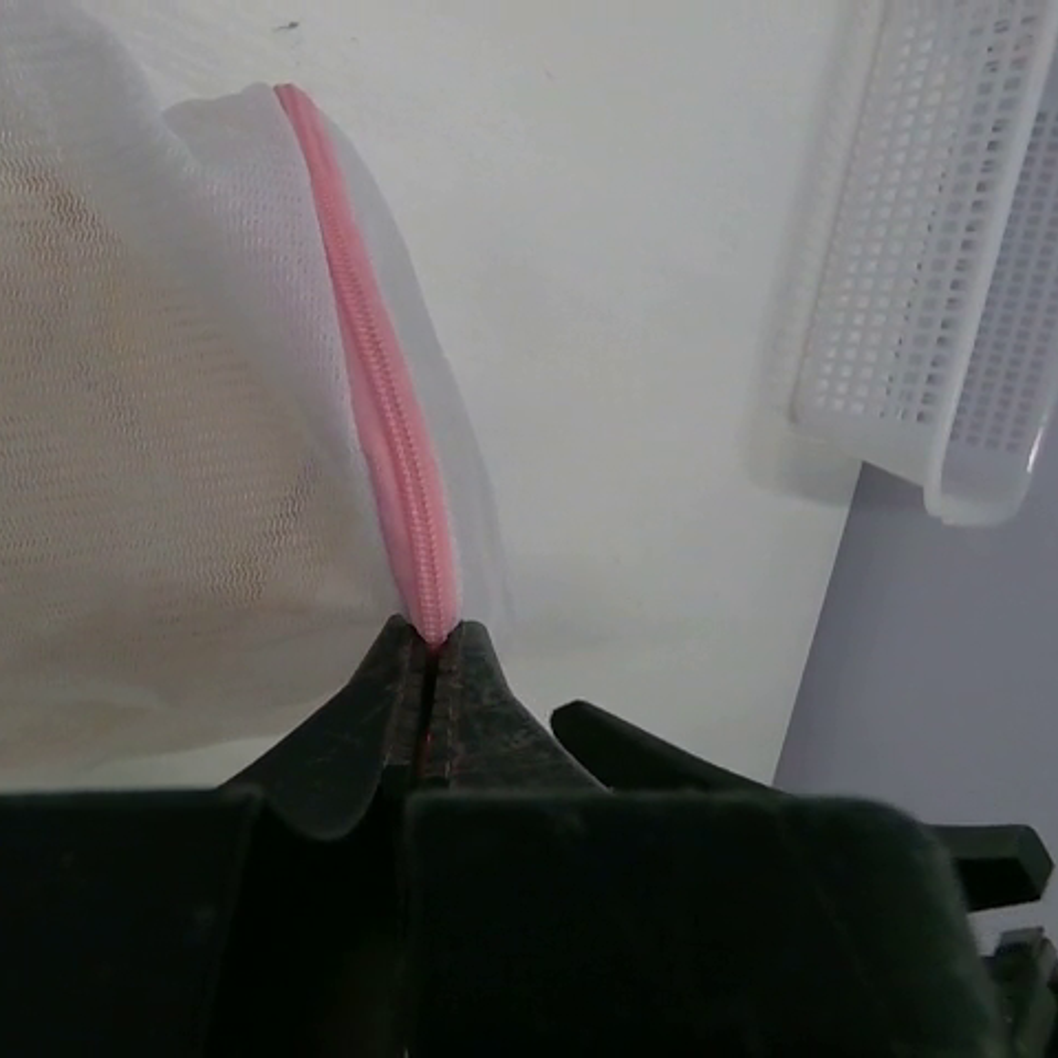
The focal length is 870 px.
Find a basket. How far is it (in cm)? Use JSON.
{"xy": [1001, 109], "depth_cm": 44.1}
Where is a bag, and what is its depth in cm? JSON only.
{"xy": [120, 452], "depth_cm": 21.3}
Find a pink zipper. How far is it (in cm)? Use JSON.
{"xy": [393, 435], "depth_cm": 13.8}
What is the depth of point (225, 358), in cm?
21.2
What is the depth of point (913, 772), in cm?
68.6
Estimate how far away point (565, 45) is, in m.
0.33
